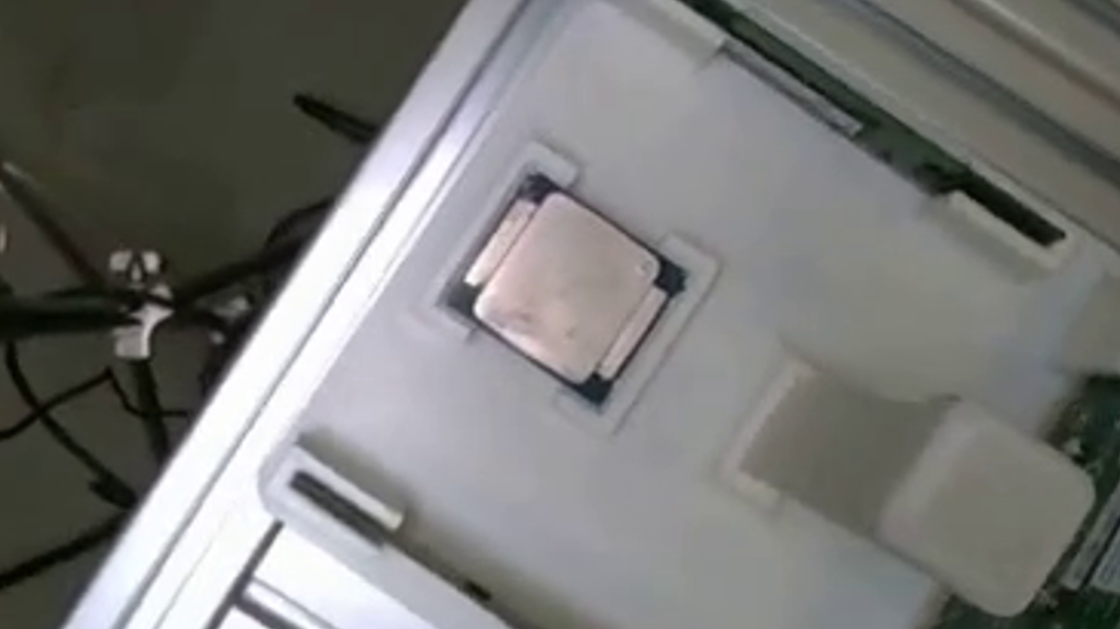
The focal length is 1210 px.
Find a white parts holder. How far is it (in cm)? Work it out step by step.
Position in the image: (934, 480)
Endpoints: (880, 545), (953, 396)
Apparent size = √((953 − 880)² + (545 − 396)²) = 166 px
Actual size ≈ 2.8 cm
Depth = focal length × actual size / apparent size = 1210 × 2.8 / 166 = 20.4 cm
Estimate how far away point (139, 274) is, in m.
0.823
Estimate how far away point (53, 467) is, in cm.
118.7
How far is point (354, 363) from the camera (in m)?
0.342
